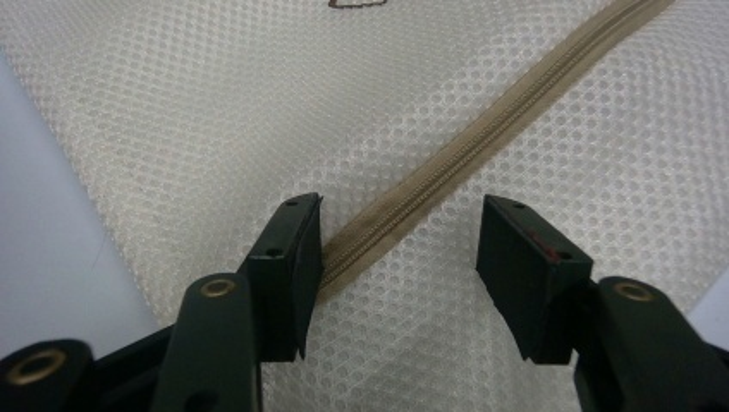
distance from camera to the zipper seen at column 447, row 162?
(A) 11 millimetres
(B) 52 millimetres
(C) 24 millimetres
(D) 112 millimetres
D
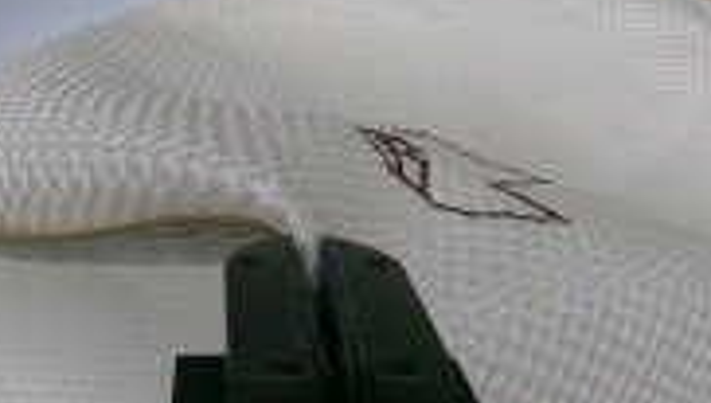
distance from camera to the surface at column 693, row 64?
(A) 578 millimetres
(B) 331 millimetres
B
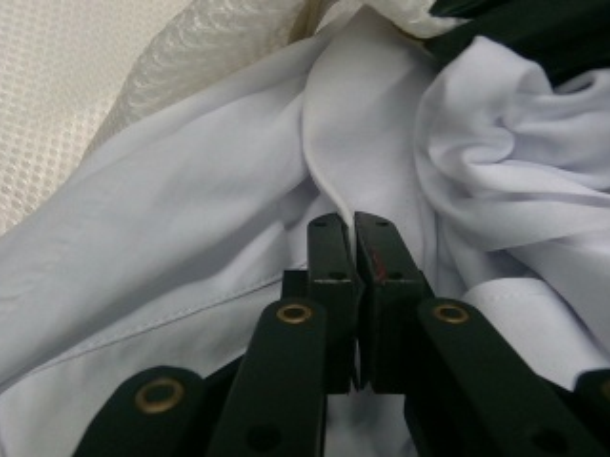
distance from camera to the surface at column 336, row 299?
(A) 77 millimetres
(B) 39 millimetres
A
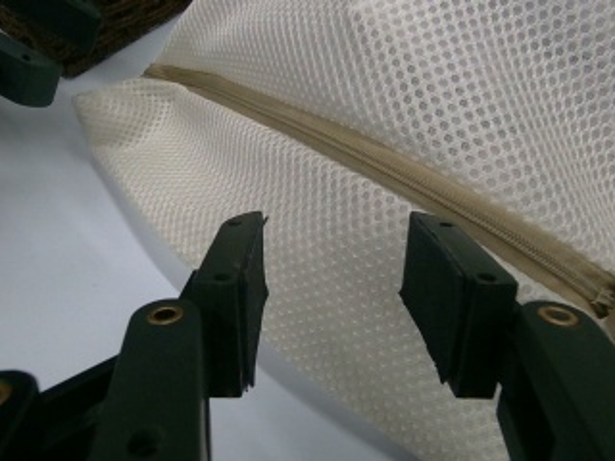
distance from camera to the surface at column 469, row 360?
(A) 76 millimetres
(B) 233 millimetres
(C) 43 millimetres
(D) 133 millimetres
A
